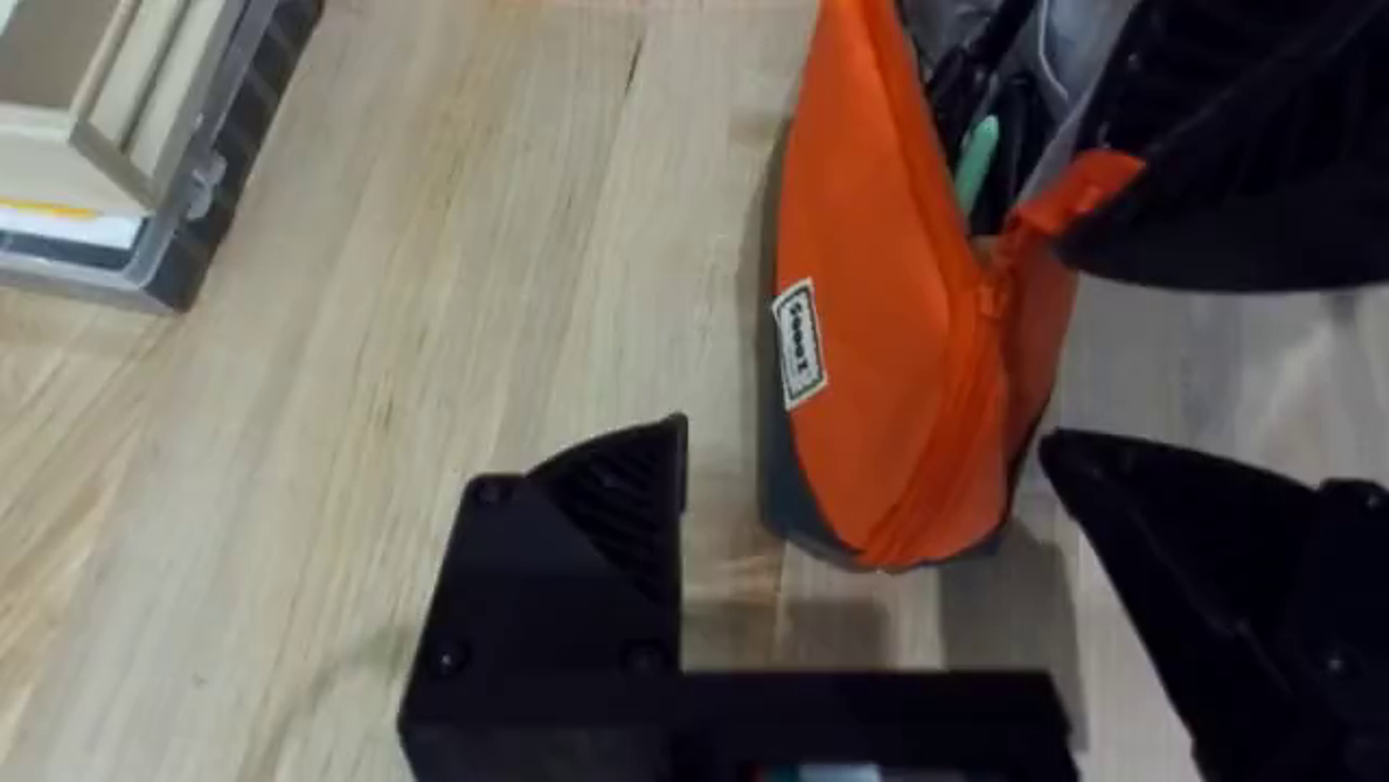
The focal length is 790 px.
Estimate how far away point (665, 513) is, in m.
0.165
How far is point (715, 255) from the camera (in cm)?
30.7
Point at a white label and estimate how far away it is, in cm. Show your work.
Location: (793, 307)
Edge pixels: (792, 287), (807, 399)
Apparent size = √((807 − 792)² + (399 − 287)²) = 113 px
True size ≈ 3.2 cm
Depth = focal length × true size / apparent size = 790 × 3.2 / 113 = 22.4 cm
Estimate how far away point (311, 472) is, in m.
0.276
